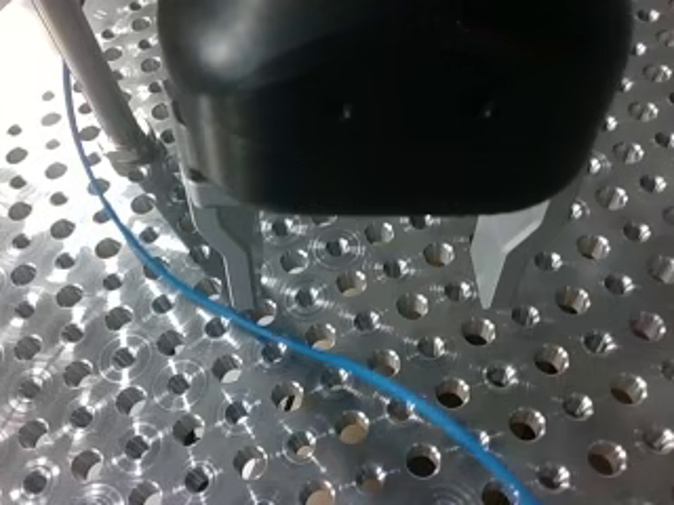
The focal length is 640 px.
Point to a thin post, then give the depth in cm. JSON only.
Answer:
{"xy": [93, 89], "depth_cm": 20.8}

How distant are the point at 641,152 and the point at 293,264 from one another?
0.118 m

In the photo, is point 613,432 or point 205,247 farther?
point 205,247

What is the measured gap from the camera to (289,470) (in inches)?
6.55

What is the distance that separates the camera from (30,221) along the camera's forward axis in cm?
22.3

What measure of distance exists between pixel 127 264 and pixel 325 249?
66 millimetres

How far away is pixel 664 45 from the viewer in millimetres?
238

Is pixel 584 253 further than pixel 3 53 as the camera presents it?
No

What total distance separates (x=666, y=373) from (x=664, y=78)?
112mm

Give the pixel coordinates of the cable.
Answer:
[333, 360]

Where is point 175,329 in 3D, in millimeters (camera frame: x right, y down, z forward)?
(-49, 23, 193)

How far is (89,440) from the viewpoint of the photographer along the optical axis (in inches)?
6.96

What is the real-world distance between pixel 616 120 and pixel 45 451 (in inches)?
8.11

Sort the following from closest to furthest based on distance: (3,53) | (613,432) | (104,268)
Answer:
(613,432) < (104,268) < (3,53)

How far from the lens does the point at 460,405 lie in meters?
0.172

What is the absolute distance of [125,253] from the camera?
0.211 metres

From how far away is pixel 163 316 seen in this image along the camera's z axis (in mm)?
196

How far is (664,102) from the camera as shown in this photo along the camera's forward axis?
223mm

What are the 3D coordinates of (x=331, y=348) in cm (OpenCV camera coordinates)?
(-0.2, 2.8, 18.5)
